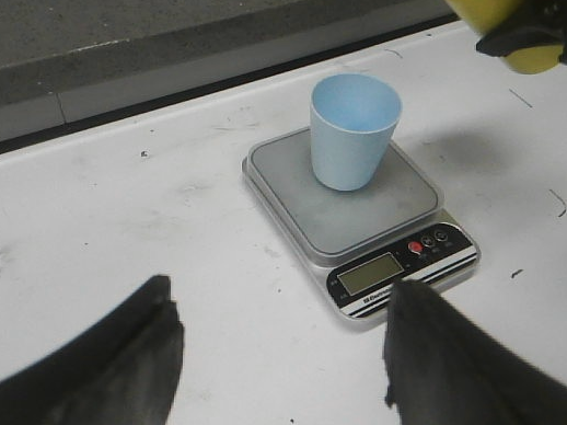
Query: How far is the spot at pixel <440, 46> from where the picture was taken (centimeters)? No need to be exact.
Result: Estimated at 70cm.
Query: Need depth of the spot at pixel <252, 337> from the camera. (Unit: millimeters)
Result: Approximately 425mm.
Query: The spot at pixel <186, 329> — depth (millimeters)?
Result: It's roughly 427mm from the lens.
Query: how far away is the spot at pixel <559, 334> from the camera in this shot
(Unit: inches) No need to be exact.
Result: Roughly 17in from the viewpoint.
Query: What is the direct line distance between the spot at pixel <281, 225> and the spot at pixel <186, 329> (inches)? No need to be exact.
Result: I'd say 5in.
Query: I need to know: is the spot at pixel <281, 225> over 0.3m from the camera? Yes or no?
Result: Yes.
